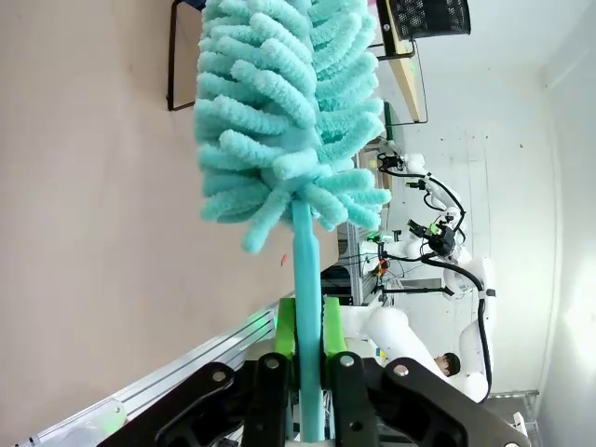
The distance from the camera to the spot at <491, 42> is 107.9 in.
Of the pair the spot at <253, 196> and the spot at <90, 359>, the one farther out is the spot at <90, 359>.
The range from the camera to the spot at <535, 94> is 126.2 in.
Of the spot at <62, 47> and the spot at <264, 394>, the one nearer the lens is the spot at <264, 394>.
